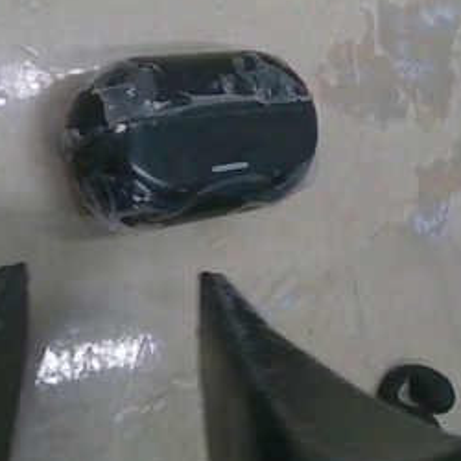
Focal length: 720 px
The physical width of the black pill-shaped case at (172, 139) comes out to 4 cm.
